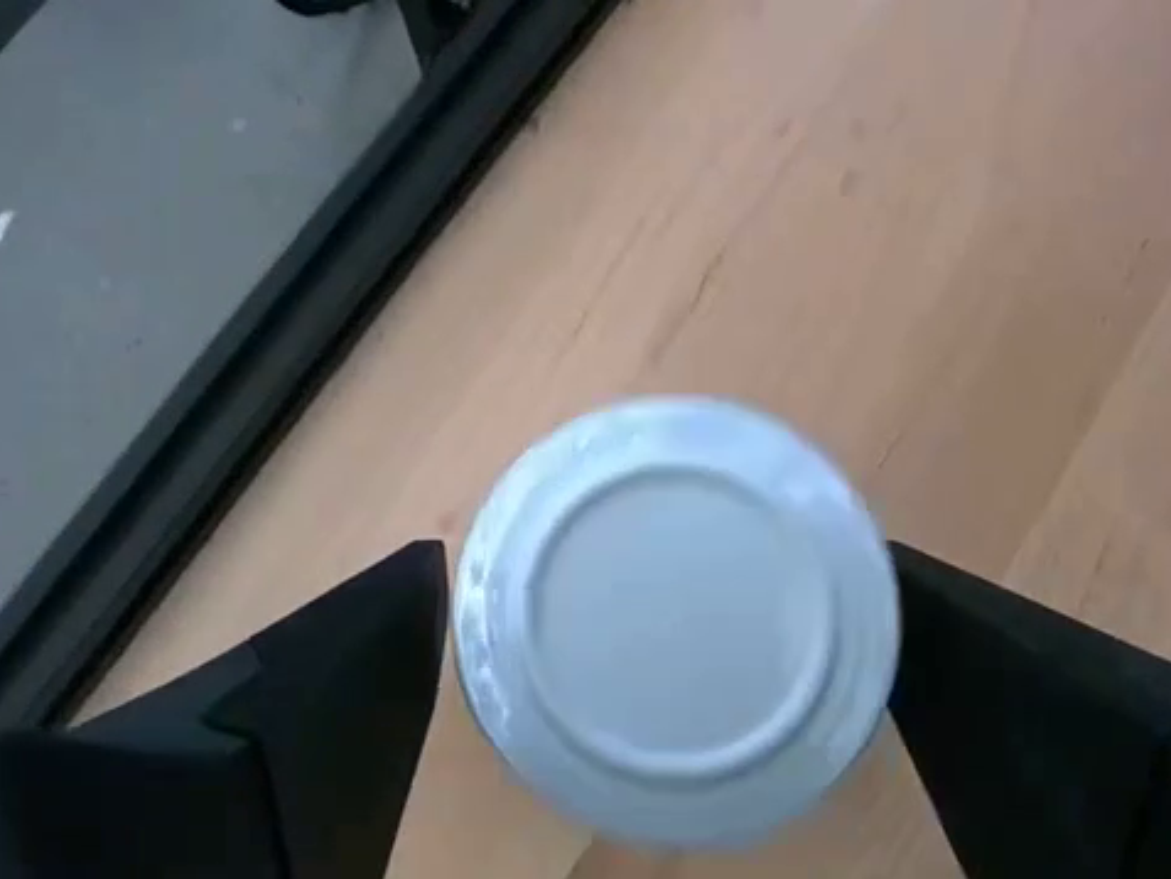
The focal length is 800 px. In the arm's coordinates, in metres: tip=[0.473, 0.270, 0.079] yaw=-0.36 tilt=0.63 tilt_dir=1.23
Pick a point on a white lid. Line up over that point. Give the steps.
White lid: pixel (676, 612)
Spot straight below the gripper: (652, 589)
Error right in the picture ≈ 0.000 m
Error up in the picture ≈ -0.005 m
Picture right, in the arm's axes = (cos(yaw), sin(yaw)) = (cos(-0.36), sin(-0.36)) = (0.936, -0.352)
Picture up, in the arm's axes = (-sin(yaw), cos(yaw)) = (0.352, 0.936)
Move = error right · picture right + error up · picture up = 0.000 · (0.936, -0.352) + (-0.005) · (0.352, 0.936) = (-0.002, -0.005) m
New position = tip + move = (0.473, 0.270) + (-0.002, -0.005) = (0.471, 0.265) m
Distance to move = √((-0.002)² + (-0.005)²) = 0.005 m
Lined up already (within 0.02 m)? 0.005 < 0.02, so yes
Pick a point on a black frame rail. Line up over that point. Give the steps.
Black frame rail: pixel (278, 369)
Spot straight below the gripper: (652, 589)
Error right in the picture ≈ -0.078 m
Error up in the picture ≈ 0.054 m
Picture right, in the arm's axes = (cos(yaw), sin(yaw)) = (cos(-0.36), sin(-0.36)) = (0.936, -0.352)
Picture up, in the arm's axes = (-sin(yaw), cos(yaw)) = (0.352, 0.936)
Move = error right · picture right + error up · picture up = -0.078 · (0.936, -0.352) + 0.054 · (0.352, 0.936) = (-0.054, 0.078) m
New position = tip + move = (0.473, 0.270) + (-0.054, 0.078) = (0.419, 0.348) m
Distance to move = √((-0.054)² + 0.078²) = 0.095 m
Lined up already (within 0.02 m)? 0.095 ≥ 0.02, so no
